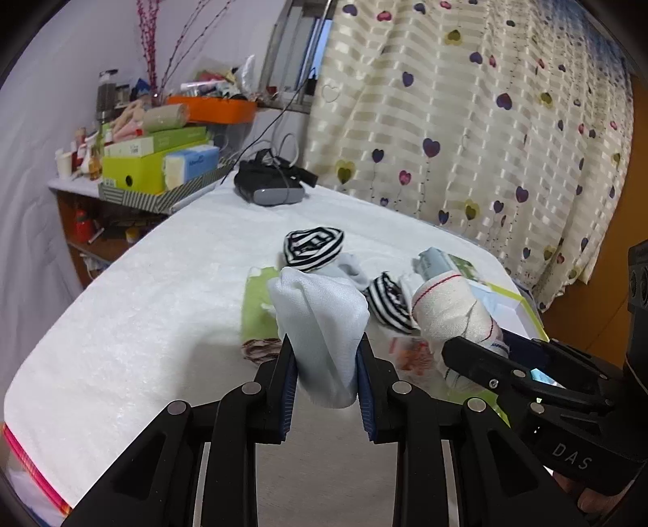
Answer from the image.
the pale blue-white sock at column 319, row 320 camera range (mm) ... 93
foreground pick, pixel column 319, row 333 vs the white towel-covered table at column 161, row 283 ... pixel column 319, row 333
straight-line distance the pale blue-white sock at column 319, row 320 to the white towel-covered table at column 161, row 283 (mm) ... 245
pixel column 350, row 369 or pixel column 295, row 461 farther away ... pixel column 295, row 461
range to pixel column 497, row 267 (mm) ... 550
